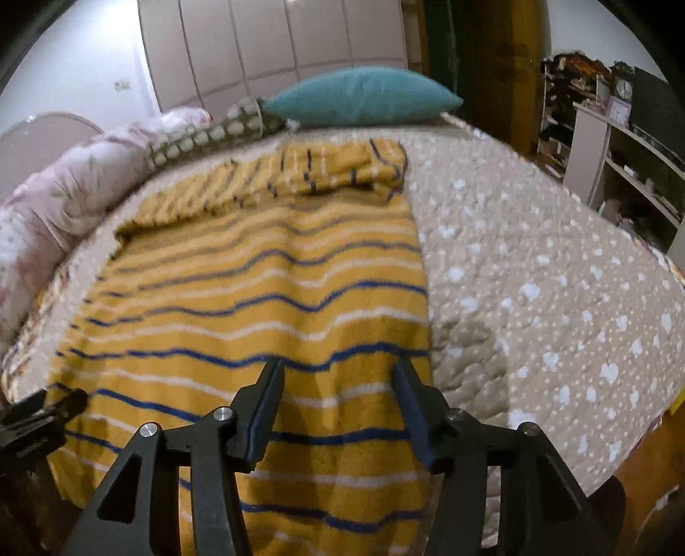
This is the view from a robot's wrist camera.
[request] Please verify whether the lens is less than 8 centimetres from pixel (492,293). True or false?
[reply] false
[request] What depth does the camera see pixel (198,199) at? A rough figure will do. Write numbers in words.
[reply] thirty-one centimetres
[request] Quick one: pixel (527,394) or pixel (287,147), which is farther out from the camera?
[reply] pixel (287,147)
[request] From where this photo was taken, how far away is pixel (165,370)? A rough figure will do. Write numbers in words.
[reply] sixteen centimetres
